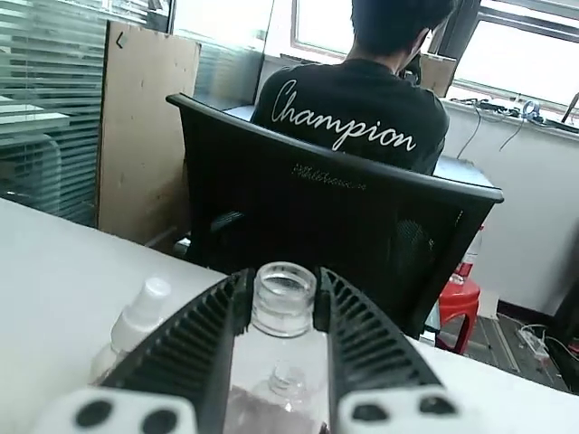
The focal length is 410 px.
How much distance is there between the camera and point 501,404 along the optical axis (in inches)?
16.40

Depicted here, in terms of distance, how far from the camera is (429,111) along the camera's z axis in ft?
2.557

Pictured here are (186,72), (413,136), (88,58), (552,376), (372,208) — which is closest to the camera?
(372,208)

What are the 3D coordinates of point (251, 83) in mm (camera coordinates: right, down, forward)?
(-223, -676, 2062)

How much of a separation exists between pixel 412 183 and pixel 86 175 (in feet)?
2.915

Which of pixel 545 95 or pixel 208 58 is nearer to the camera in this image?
pixel 208 58

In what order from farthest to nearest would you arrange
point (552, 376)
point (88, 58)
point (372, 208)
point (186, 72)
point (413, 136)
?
1. point (552, 376)
2. point (186, 72)
3. point (88, 58)
4. point (413, 136)
5. point (372, 208)

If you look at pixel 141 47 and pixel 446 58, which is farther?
pixel 446 58

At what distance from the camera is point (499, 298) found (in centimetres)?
207.2

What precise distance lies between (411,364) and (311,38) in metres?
2.351

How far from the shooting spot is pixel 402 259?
1.934ft

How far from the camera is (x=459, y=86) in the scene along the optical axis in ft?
6.629

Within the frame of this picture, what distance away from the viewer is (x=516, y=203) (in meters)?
1.919

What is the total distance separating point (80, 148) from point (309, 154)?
2.445 ft

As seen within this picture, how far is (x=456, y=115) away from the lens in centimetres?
187.9

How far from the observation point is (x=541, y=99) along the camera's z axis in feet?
6.399

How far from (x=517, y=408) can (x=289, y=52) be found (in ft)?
7.030

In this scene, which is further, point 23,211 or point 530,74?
point 530,74

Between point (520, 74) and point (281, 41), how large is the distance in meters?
1.211

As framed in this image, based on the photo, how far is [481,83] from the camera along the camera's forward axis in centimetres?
200.1

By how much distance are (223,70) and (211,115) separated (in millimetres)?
1295

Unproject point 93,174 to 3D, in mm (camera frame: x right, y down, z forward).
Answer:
(-535, -115, 1081)

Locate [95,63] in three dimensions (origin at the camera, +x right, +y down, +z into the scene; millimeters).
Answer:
(-488, -374, 995)
